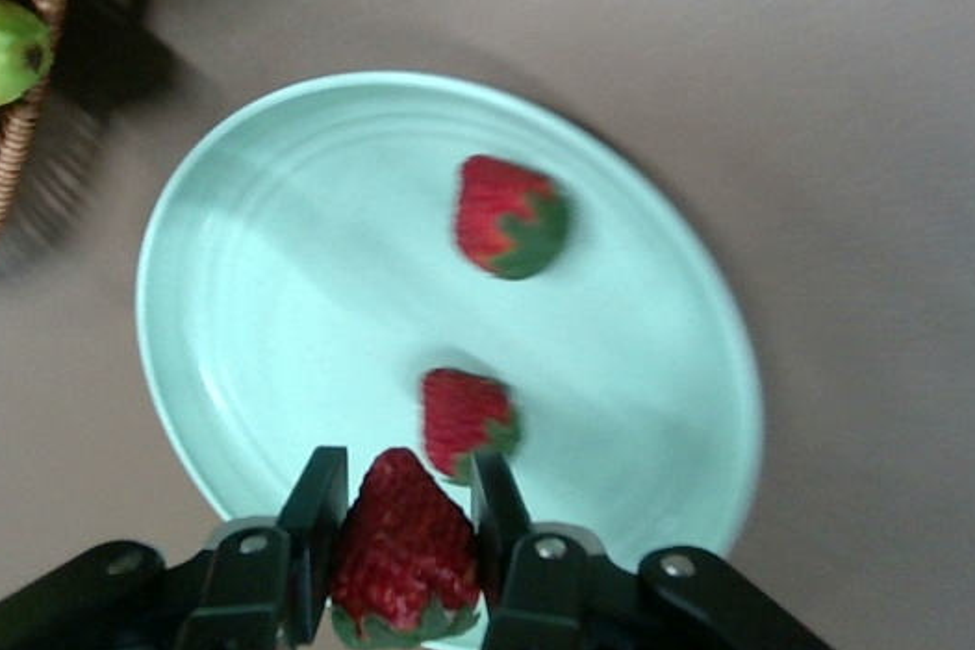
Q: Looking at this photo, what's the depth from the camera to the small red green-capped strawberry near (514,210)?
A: Approx. 183 millimeters
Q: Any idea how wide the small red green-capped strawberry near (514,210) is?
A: Approx. 30 millimeters
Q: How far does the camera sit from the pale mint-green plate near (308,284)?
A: Approx. 244 millimeters
